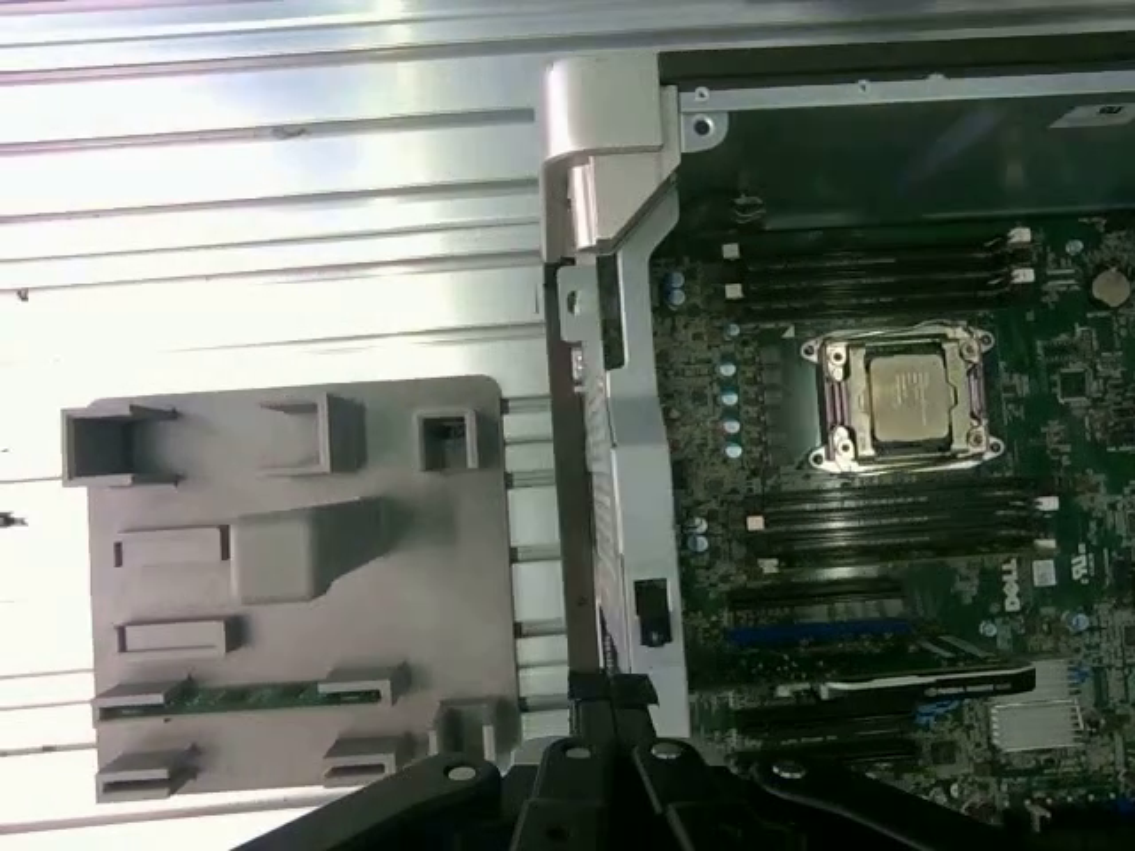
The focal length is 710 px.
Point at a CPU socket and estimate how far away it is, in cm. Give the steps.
Location: (900, 389)
Edges: (822, 405), (985, 392)
Span in the image = √((985 − 822)² + (405 − 392)²) = 164 px
True span ≈ 8.5 cm
Depth = focal length × true span ÷ span in the image = 710 × 8.5 ÷ 164 = 36.8 cm
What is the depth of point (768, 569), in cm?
34.8
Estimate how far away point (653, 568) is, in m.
0.206
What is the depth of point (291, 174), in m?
0.377
